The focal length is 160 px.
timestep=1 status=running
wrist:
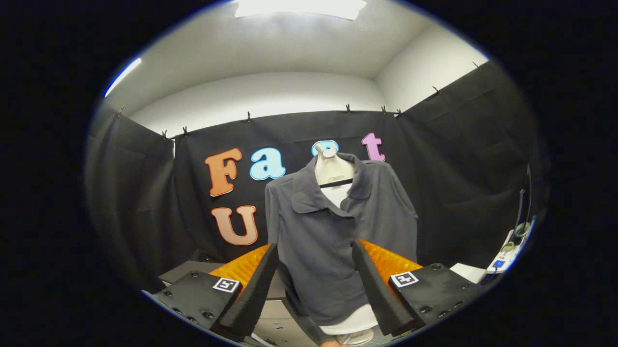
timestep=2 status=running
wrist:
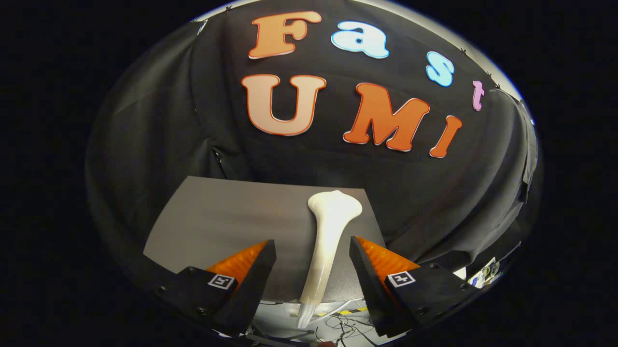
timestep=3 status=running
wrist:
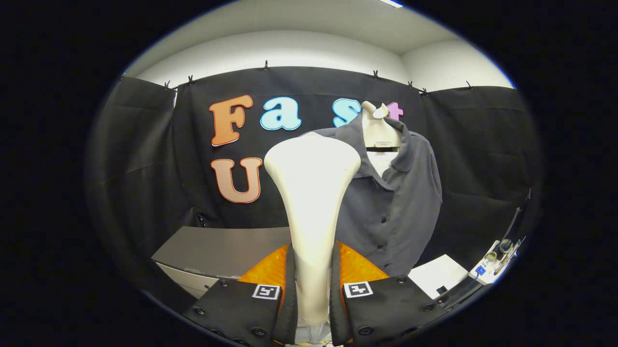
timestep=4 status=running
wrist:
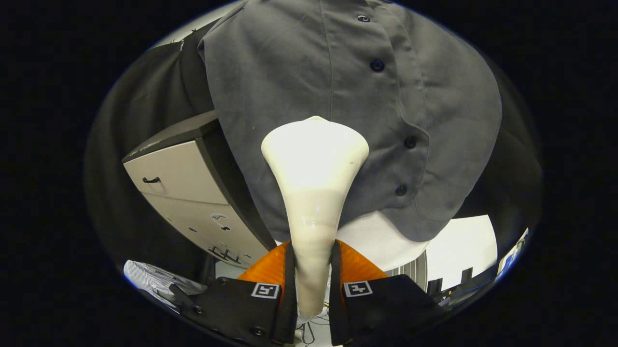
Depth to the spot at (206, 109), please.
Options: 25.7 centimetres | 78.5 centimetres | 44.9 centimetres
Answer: 78.5 centimetres
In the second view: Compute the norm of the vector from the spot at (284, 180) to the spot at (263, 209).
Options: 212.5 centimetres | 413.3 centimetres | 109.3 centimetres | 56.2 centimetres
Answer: 56.2 centimetres
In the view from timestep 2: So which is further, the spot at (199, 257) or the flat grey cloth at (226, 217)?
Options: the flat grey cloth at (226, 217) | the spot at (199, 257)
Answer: the flat grey cloth at (226, 217)
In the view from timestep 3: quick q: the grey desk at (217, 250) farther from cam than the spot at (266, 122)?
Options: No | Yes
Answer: No
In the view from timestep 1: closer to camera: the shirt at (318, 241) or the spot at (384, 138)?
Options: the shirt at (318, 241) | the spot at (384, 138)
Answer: the shirt at (318, 241)
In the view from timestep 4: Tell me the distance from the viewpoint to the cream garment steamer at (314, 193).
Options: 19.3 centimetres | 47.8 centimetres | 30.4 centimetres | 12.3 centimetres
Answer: 12.3 centimetres
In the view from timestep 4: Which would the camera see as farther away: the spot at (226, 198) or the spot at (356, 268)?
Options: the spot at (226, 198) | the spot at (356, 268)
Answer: the spot at (226, 198)
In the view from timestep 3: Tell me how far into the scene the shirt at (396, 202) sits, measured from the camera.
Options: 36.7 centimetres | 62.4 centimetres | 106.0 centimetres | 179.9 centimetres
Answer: 36.7 centimetres
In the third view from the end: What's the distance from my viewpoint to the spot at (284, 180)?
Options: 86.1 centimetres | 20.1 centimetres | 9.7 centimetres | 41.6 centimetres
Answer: 86.1 centimetres
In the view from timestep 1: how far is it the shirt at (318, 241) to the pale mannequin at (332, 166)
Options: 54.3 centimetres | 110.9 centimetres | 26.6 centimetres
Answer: 26.6 centimetres
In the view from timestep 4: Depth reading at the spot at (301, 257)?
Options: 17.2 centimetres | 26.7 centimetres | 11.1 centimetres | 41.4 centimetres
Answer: 11.1 centimetres
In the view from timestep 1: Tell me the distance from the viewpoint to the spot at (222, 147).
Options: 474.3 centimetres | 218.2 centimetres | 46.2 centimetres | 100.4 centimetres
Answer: 100.4 centimetres
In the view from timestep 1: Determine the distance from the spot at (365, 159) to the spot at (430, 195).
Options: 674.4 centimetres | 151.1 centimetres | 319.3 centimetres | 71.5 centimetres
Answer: 71.5 centimetres
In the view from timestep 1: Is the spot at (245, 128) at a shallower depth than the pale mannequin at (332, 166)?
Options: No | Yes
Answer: No
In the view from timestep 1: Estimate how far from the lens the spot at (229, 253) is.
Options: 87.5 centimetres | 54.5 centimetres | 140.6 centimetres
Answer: 87.5 centimetres
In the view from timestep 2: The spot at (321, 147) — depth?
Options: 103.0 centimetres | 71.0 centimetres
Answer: 71.0 centimetres
